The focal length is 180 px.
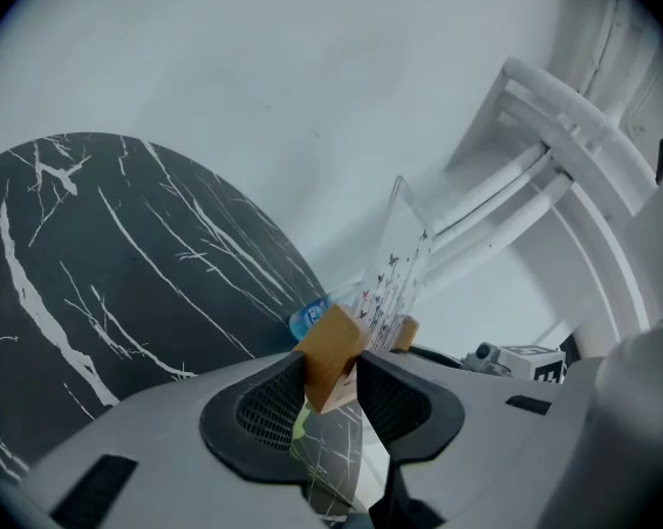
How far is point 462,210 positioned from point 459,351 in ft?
2.149

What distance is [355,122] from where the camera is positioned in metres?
0.466

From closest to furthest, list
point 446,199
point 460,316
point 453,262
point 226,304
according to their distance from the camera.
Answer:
point 226,304
point 453,262
point 460,316
point 446,199

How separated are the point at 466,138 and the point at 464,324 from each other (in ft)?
3.195

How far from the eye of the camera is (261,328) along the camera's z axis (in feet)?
0.904

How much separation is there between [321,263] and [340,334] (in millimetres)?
950

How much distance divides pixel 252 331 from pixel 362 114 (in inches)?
25.40

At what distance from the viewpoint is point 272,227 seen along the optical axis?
53.4 cm

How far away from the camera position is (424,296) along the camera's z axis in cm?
63.4

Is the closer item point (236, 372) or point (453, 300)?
point (236, 372)

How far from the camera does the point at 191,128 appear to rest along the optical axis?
28.0 cm

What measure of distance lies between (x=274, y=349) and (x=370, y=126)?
2.238 feet

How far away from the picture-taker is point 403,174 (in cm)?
77.3

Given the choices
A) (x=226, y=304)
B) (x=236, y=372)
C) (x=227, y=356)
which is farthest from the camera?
(x=226, y=304)

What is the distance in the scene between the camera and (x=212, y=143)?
1.107 ft

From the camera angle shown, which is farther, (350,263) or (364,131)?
(350,263)

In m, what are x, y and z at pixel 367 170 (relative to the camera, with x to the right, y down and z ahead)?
(0.145, -0.379, 0.659)

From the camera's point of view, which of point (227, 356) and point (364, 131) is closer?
point (227, 356)

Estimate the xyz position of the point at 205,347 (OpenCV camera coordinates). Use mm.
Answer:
(-153, 101, 176)

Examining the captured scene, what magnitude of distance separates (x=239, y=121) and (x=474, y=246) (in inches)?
33.56

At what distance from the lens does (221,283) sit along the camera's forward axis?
255 millimetres

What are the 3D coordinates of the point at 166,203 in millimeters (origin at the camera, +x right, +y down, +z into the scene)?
(-281, -107, 227)

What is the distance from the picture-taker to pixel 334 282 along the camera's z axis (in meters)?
1.016
